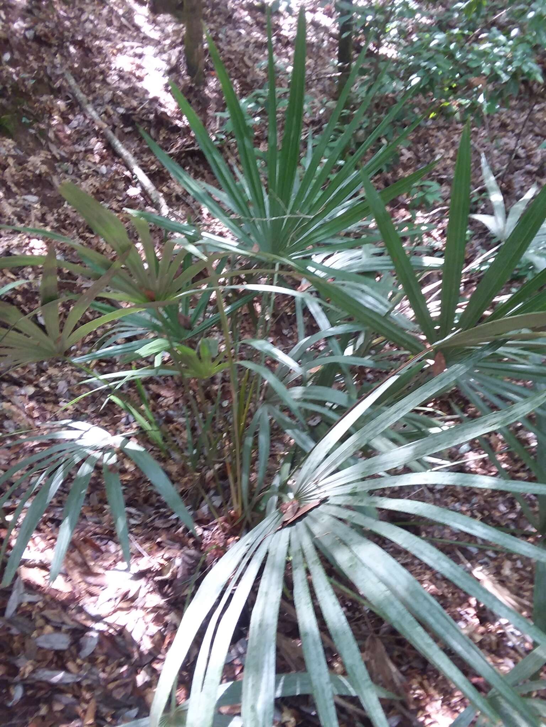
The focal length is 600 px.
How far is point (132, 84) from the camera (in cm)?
186.0
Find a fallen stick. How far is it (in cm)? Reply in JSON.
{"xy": [119, 147], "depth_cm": 170.4}
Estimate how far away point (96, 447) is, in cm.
86.7
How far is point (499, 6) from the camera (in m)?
1.816
